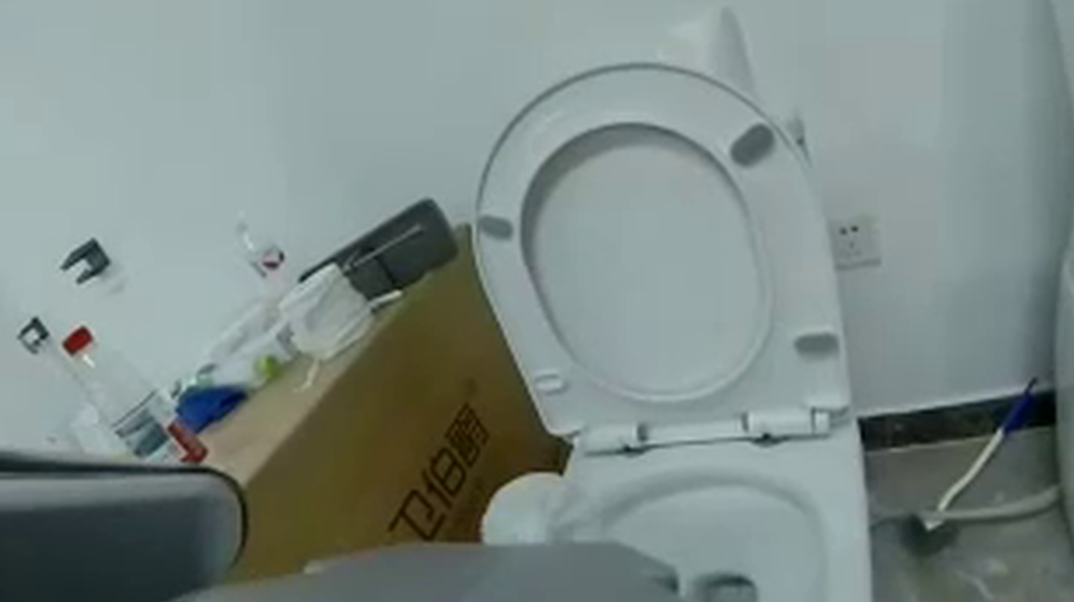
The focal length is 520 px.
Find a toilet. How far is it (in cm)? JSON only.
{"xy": [718, 502], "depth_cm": 60.1}
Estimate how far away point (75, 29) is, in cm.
93.3
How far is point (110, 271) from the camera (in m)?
1.492
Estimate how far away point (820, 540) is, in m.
0.448
